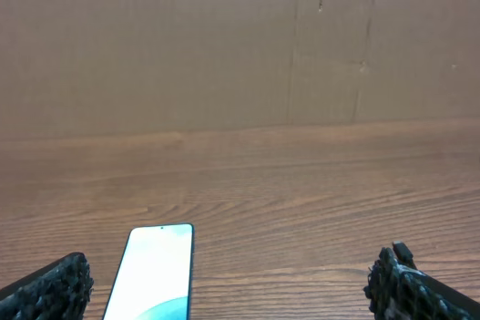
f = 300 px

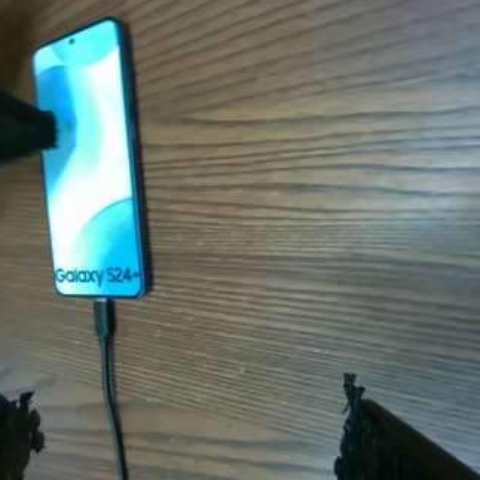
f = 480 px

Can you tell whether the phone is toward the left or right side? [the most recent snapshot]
Left.
